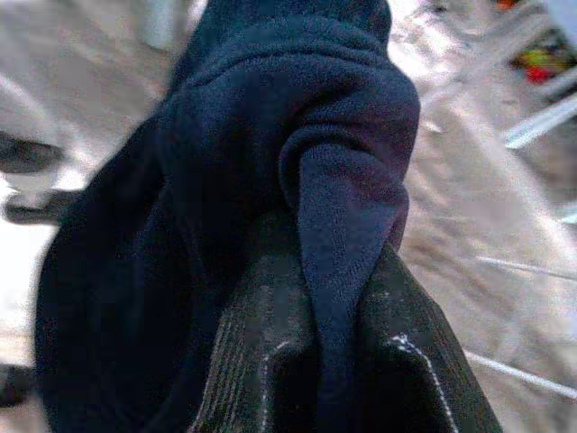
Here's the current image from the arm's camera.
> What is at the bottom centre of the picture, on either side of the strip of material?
It is a pair of dark gripper fingers with a textured surface.
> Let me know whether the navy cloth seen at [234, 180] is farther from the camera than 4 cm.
Yes
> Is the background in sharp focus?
No, the background is blurry and washed out in places.
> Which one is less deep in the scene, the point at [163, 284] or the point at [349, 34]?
The point at [349, 34]
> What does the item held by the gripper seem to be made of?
Soft fabric, like sweatshirt material
